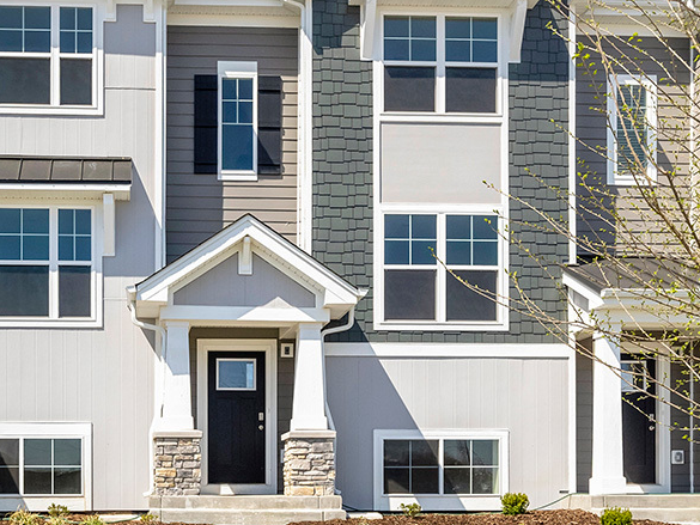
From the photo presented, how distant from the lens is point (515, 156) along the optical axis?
18.2 meters

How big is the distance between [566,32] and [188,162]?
214 inches

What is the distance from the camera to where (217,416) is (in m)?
18.6

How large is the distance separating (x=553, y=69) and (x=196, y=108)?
485 centimetres

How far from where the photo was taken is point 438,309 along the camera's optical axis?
18190 mm

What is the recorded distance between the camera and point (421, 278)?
1823 cm

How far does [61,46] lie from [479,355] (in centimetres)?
681

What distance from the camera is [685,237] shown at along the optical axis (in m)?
7.86

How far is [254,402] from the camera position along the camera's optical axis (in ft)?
61.3

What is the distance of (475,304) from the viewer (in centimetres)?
1824

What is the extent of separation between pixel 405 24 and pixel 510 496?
6377 millimetres

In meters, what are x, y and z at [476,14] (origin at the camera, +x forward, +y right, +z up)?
(18.24, 1.69, 3.30)

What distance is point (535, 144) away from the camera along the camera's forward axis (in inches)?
720

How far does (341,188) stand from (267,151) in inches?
52.6

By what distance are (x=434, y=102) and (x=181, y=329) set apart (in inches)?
178

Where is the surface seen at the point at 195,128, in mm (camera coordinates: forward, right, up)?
(18857, -2067, 1808)

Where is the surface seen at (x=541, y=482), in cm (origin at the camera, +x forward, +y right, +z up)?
(1812, 254, -292)

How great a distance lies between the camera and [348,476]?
709 inches
